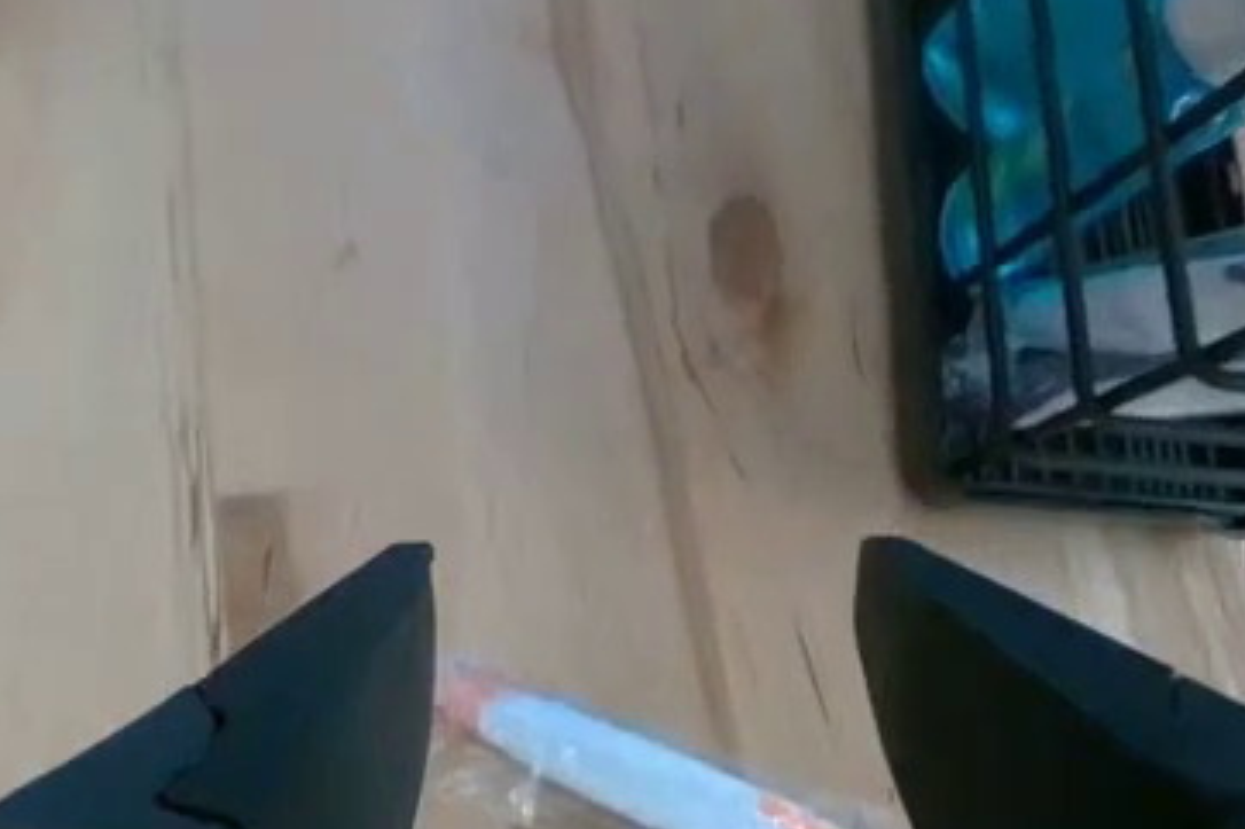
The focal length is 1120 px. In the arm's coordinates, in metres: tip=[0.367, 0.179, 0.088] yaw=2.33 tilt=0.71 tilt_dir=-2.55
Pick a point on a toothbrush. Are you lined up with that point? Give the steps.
Toothbrush: pixel (693, 803)
Going straight down, the gripper lands at: (541, 665)
Offset right in the image ~ 0.027 m
Offset up in the image ~ -0.023 m
Image right, in the arm's axes = (cos(yaw), sin(yaw)) = (cos(2.33), sin(2.33)) = (-0.688, 0.725)
Image up, in the arm's axes = (-sin(yaw), cos(yaw)) = (-0.725, -0.688)
Move = offset right * image right + offset up * image up = 0.027 * (-0.688, 0.725) + (-0.023) * (-0.725, -0.688) = (-0.002, 0.035) m
New position = tip + move = (0.367, 0.179) + (-0.002, 0.035) = (0.365, 0.214) m
Length of the move = sqrt((-0.002)**2 + 0.035**2) = 0.035 m
Lined up (within 0.02 m)? 0.035 >= 0.02, so no
